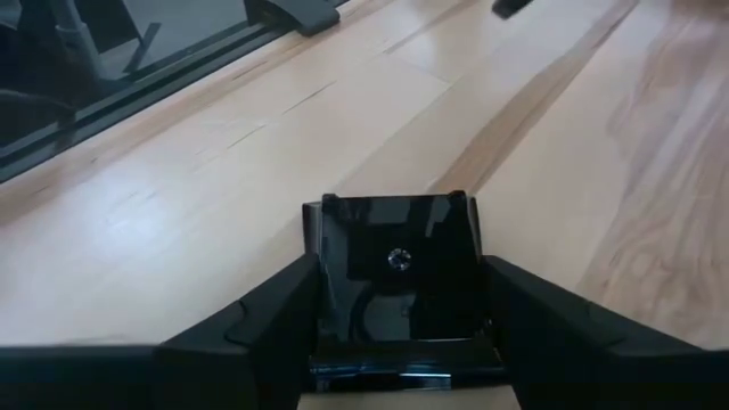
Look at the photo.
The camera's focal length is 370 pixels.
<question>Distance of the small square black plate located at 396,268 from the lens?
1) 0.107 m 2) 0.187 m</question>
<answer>1</answer>
